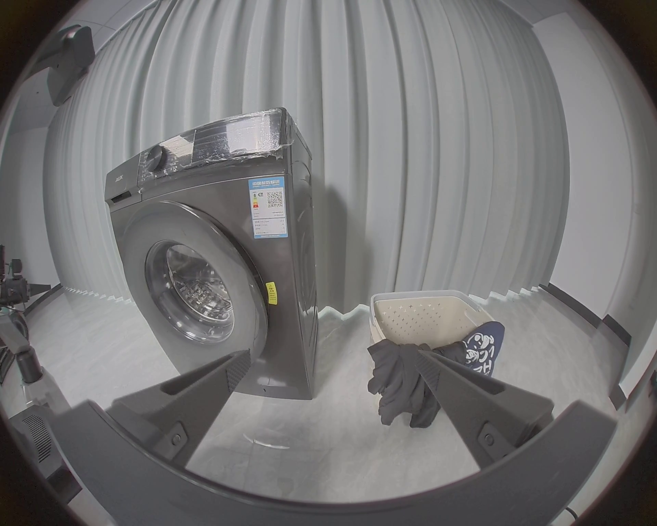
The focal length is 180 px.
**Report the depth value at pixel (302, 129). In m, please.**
0.662

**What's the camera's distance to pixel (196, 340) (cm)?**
41.7

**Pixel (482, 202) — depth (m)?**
0.789

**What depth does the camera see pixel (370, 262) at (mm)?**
968

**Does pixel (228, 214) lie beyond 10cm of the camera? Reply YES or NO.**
YES.

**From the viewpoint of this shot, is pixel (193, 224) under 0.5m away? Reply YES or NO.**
YES.

